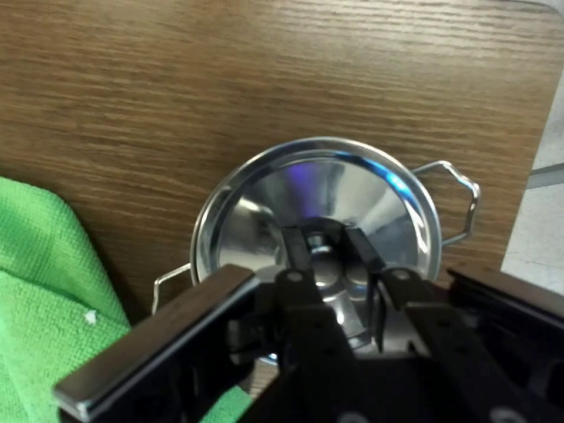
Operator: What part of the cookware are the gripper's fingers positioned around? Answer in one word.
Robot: Knob
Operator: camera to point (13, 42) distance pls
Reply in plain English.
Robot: 184 mm or so.
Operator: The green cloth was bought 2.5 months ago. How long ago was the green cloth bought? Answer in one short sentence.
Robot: The green cloth was bought 2.5 months ago.
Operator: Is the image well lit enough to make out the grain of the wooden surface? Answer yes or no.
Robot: Yes
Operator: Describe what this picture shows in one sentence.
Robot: A black gripper reaches down to the knob of a shiny round metal lid on a pot with wire side handles, which sits on a brown wooden surface beside a green cloth.
